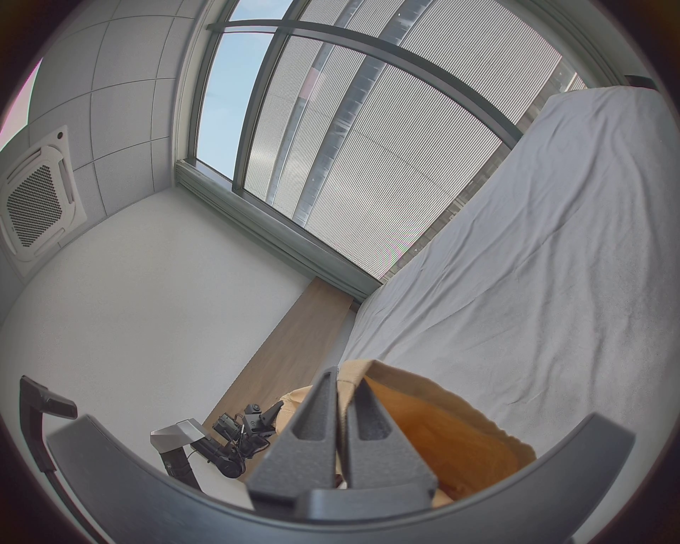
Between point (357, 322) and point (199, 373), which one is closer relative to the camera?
point (199, 373)

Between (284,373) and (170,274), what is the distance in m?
1.144

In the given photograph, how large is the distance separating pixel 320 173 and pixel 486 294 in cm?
127.9

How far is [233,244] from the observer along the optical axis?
154.3 cm

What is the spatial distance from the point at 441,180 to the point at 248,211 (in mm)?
1512

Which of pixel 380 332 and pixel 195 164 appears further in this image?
pixel 195 164

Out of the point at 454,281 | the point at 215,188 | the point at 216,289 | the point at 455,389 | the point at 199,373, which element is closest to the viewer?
the point at 455,389

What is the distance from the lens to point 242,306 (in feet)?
4.028

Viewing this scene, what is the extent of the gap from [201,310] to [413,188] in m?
1.638

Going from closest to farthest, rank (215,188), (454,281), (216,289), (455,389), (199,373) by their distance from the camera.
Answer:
(455,389) < (454,281) < (199,373) < (216,289) < (215,188)

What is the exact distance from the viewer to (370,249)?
1.450 m

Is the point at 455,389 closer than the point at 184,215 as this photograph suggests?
Yes

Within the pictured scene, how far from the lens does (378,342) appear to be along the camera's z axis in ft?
2.781

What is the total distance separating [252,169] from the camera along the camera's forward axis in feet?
4.789

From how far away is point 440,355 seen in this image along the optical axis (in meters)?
0.446

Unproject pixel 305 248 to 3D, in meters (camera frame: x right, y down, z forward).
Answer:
(-0.274, -0.198, 1.475)

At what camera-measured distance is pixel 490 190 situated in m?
0.662

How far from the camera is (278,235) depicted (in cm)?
147.9

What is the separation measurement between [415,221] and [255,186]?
145.2cm

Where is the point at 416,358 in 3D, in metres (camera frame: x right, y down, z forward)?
(0.247, 0.275, 0.532)

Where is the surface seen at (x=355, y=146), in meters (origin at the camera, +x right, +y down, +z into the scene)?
(0.107, -0.831, 1.064)

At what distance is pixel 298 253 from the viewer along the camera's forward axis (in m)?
1.527

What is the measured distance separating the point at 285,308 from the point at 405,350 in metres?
1.013
